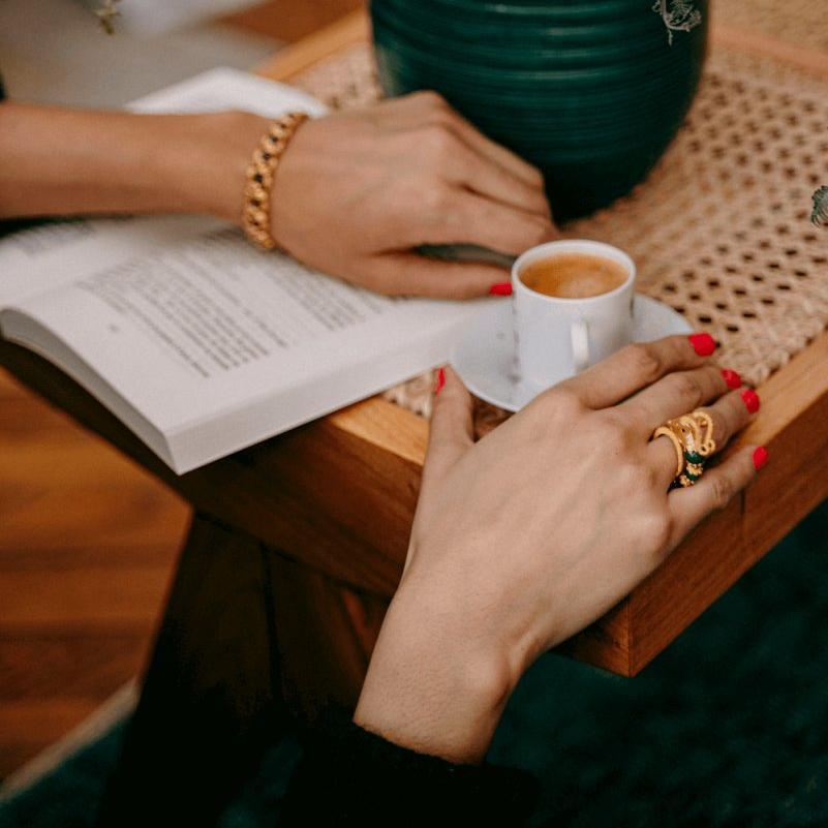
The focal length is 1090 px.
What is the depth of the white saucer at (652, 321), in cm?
63.4
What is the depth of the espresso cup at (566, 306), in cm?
59.1
